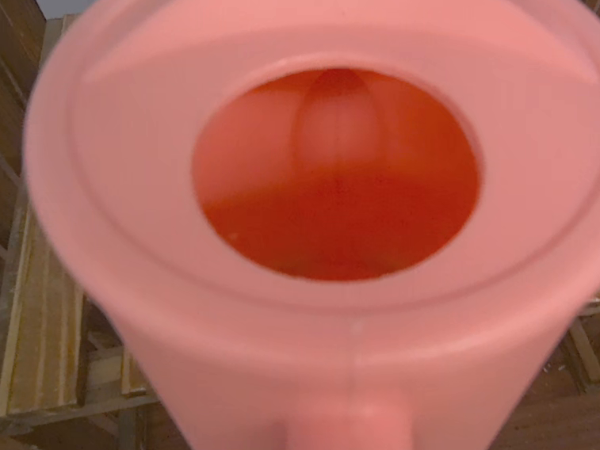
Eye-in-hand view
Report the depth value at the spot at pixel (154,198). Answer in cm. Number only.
7.5

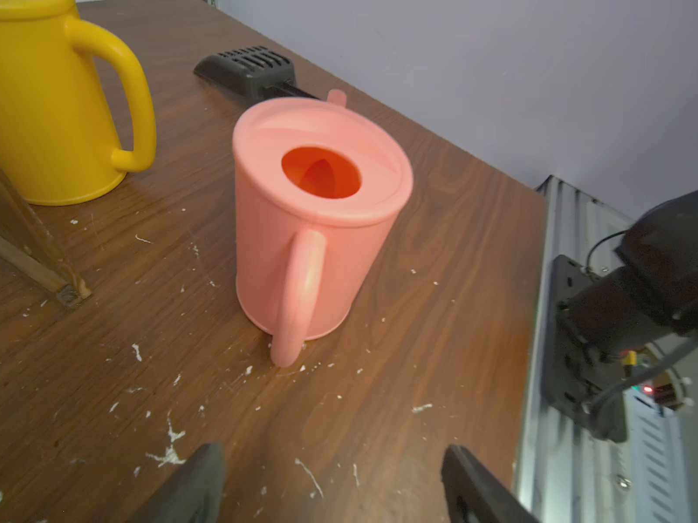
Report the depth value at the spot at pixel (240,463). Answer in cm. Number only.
16.3

